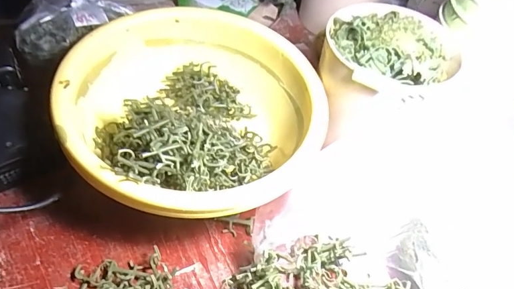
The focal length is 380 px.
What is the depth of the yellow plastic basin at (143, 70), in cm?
35.7
